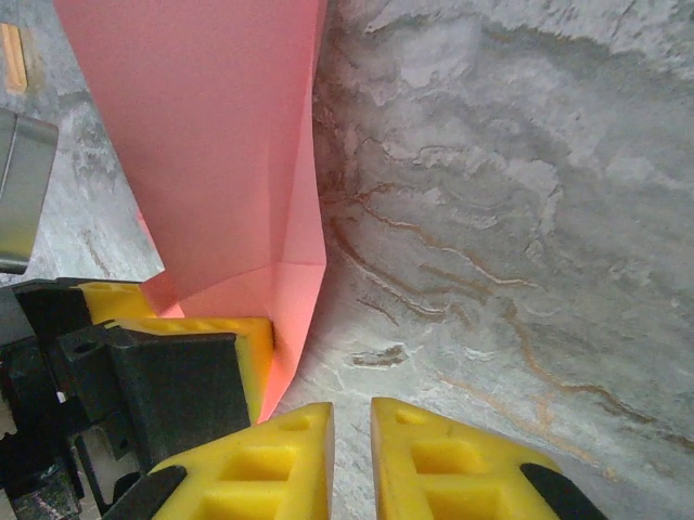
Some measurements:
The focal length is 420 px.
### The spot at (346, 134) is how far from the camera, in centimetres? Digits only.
13.9

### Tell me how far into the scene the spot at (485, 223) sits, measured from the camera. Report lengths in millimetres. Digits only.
109

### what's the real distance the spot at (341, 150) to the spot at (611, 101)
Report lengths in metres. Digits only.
0.079

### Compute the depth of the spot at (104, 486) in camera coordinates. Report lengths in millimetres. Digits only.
121

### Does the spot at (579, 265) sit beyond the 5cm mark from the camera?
yes

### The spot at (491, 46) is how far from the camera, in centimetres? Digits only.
10.2

